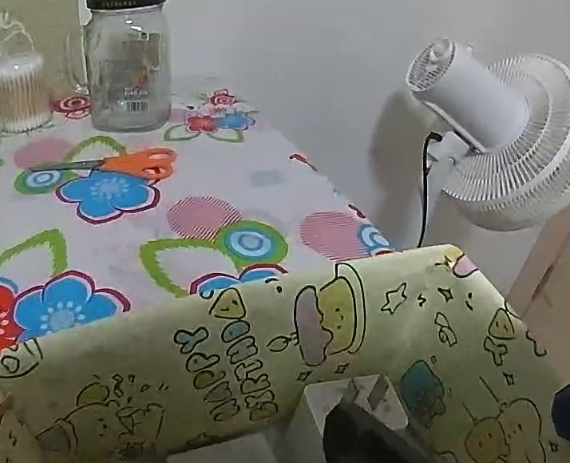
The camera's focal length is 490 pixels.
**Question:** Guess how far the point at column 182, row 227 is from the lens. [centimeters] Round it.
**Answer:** It's roughly 35 cm from the lens.

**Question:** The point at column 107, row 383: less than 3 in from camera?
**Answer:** no

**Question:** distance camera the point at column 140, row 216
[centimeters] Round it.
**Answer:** Its depth is about 35 cm.

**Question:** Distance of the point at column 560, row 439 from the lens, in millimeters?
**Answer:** Its depth is about 148 mm.

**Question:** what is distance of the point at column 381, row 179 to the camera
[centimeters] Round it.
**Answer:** 88 cm.

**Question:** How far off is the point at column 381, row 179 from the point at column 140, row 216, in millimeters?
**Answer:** 600 mm

